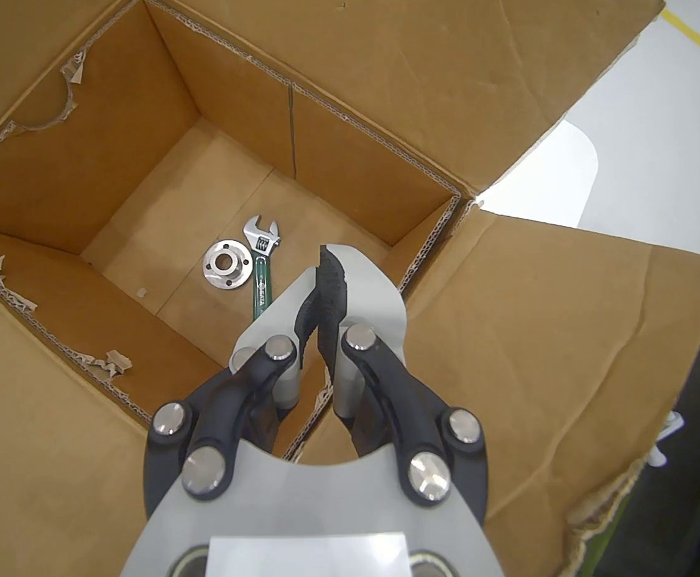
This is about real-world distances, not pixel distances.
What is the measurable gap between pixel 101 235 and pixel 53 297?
0.151 meters

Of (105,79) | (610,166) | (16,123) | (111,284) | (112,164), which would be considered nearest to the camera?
(16,123)

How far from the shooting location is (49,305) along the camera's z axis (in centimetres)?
18.7

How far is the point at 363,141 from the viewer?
0.705ft

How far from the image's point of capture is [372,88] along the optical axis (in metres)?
0.181

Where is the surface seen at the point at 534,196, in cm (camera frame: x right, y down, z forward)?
(23.8, -11.8, 39.2)

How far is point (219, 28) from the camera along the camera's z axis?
191 mm

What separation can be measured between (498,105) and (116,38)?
0.287 metres

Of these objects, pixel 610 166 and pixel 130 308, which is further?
pixel 610 166

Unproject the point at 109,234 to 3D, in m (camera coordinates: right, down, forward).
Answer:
(-0.282, -0.062, 0.317)

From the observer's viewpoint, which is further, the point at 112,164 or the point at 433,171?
the point at 112,164

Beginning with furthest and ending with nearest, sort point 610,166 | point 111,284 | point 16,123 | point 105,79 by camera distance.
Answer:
point 610,166
point 111,284
point 105,79
point 16,123

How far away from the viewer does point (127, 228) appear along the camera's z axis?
1.052ft

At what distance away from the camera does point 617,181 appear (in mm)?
419

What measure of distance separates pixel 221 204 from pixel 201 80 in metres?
0.129

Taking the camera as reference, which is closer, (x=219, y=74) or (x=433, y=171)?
(x=433, y=171)

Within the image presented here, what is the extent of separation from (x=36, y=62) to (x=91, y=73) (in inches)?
1.57

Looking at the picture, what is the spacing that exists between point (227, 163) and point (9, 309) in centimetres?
25.6

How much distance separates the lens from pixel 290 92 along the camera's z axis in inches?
8.23

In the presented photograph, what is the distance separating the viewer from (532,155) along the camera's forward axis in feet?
1.297

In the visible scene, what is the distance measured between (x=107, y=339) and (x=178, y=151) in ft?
0.800

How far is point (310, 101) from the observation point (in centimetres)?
20.6

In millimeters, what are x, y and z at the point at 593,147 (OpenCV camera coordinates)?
(338, -194, 409)
